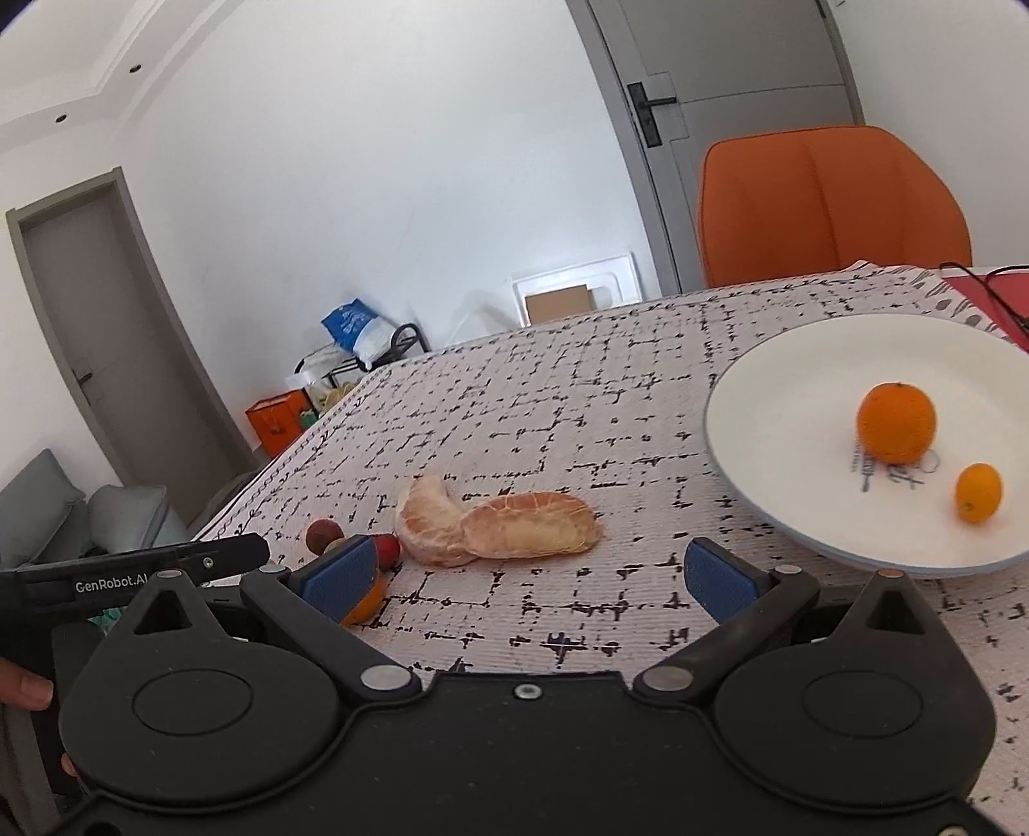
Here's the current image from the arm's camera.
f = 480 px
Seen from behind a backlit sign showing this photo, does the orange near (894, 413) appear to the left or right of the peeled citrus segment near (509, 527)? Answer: Left
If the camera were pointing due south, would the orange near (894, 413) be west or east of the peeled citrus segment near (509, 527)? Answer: West
